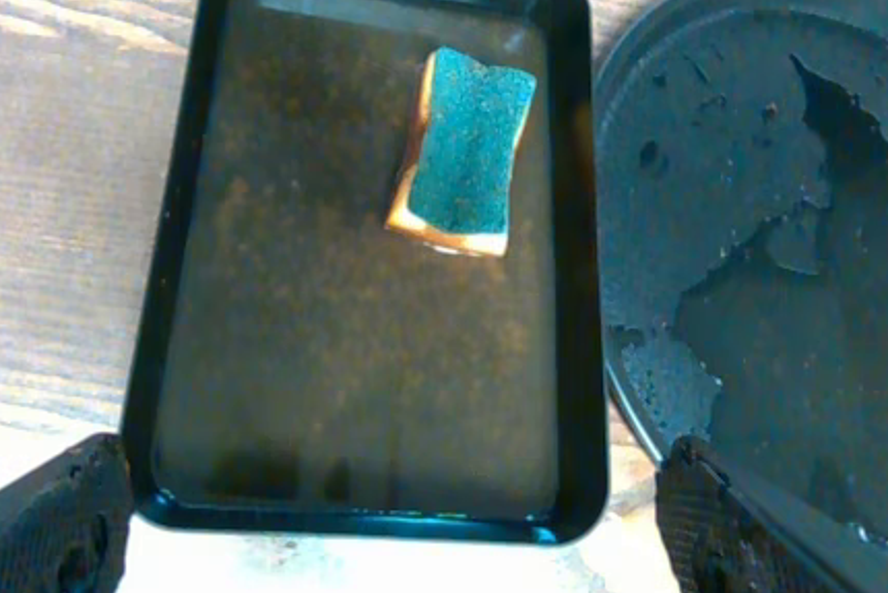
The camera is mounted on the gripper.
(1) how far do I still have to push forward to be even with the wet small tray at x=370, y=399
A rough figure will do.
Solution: About 16 cm, forward only.
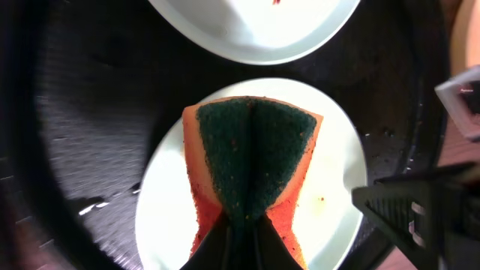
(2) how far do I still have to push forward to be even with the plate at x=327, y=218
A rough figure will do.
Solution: About 10 cm, forward only.
